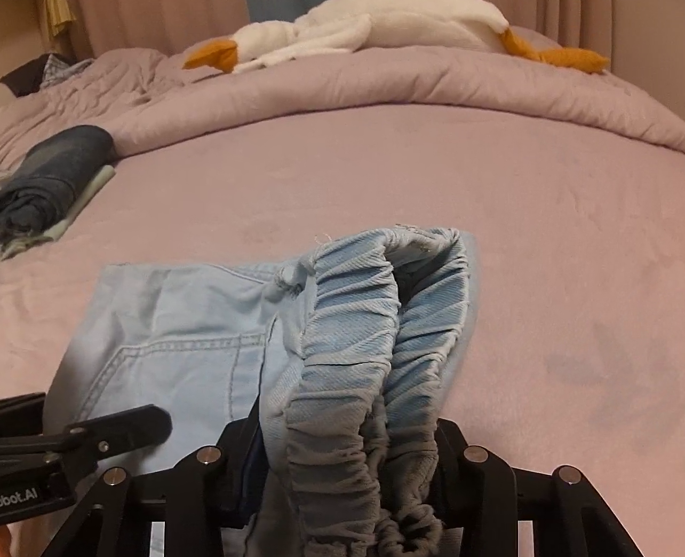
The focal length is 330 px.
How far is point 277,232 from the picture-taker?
0.799 feet

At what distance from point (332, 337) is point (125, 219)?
33.3cm

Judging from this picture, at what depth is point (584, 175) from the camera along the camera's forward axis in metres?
0.26

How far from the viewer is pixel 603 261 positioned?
182mm

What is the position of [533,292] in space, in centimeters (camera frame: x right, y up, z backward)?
(11.5, -0.6, -17.4)

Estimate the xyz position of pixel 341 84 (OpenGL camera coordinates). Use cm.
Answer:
(-0.1, 25.7, -38.2)

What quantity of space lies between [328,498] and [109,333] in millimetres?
172

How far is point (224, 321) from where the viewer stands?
0.548 ft

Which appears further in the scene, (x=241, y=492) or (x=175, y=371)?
(x=175, y=371)

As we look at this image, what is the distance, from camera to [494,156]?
0.28 m

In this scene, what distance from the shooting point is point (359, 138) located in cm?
33.8

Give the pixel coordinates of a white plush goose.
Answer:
[369, 28]

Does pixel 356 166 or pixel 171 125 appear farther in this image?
pixel 171 125

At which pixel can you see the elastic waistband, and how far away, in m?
(369, 369), 0.085 m

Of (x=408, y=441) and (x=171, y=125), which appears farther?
(x=171, y=125)

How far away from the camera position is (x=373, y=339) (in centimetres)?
8.9

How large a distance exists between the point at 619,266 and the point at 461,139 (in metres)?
0.21

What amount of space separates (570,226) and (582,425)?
157mm

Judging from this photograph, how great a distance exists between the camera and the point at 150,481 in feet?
0.20
